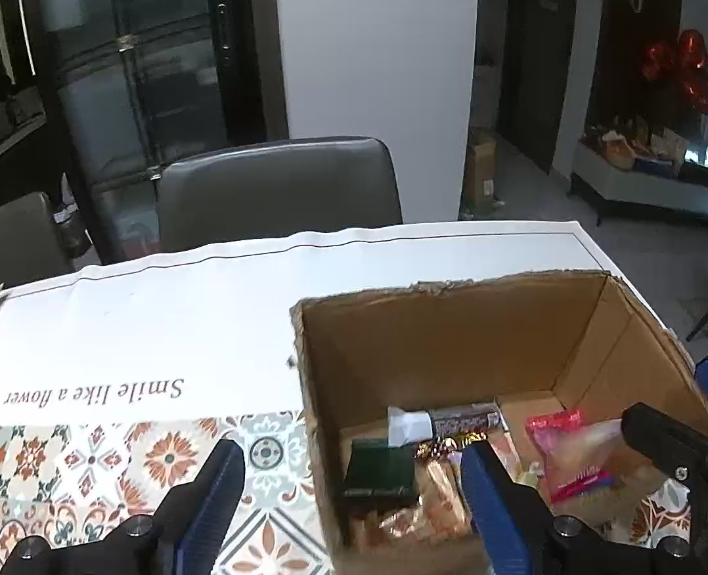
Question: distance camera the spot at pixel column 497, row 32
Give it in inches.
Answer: Roughly 110.1 inches from the viewpoint.

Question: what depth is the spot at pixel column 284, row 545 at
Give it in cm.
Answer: That's 25.6 centimeters.

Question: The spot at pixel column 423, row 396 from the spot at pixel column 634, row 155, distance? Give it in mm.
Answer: roughly 2252 millimeters

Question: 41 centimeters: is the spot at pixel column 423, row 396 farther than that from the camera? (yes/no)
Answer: No.

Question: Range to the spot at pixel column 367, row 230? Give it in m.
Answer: 0.588 meters from the camera.

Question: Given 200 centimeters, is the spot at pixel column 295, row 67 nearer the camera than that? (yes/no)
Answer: Yes.

